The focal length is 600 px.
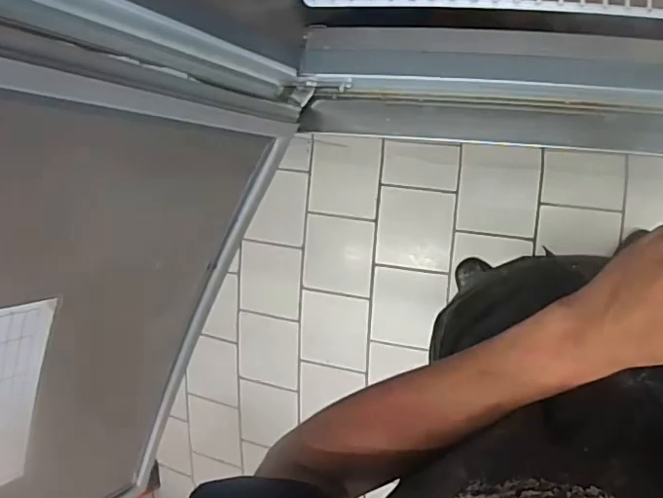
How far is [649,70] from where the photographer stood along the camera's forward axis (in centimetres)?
49.5

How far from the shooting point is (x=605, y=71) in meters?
0.519

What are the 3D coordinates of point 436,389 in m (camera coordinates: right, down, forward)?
(0.063, 0.089, 0.370)

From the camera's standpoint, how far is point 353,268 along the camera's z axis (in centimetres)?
149.4

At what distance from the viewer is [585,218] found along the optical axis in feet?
4.136

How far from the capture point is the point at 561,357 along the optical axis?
1.057 feet

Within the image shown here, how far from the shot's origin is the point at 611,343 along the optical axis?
0.297 meters

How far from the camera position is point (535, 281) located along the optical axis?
500mm

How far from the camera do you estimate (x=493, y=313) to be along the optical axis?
489 mm

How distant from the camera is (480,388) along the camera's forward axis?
352 mm
